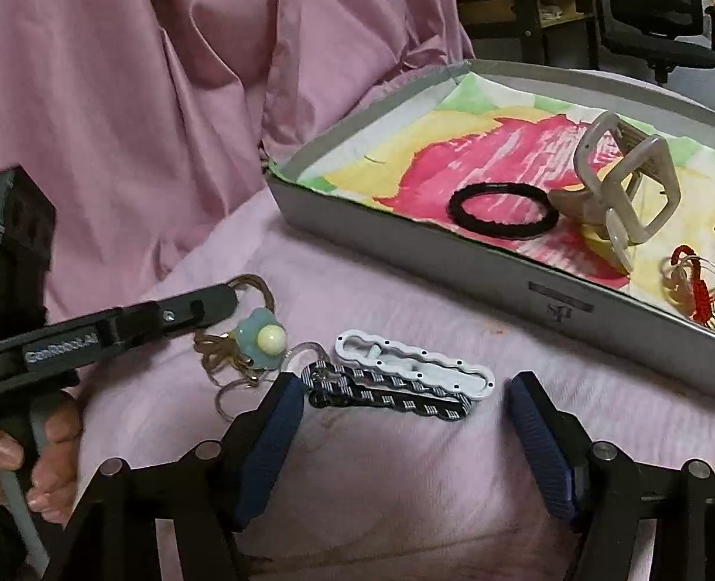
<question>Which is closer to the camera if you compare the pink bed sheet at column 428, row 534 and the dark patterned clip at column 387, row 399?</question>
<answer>the pink bed sheet</answer>
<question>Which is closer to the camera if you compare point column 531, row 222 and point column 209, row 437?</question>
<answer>point column 209, row 437</answer>
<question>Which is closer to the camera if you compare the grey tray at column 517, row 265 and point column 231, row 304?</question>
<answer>the grey tray at column 517, row 265</answer>
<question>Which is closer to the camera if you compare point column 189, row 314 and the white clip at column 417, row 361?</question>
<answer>the white clip at column 417, row 361</answer>
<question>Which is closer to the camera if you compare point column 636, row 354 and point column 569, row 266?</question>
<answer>point column 636, row 354</answer>
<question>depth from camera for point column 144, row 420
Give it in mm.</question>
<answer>approx. 122 mm</answer>
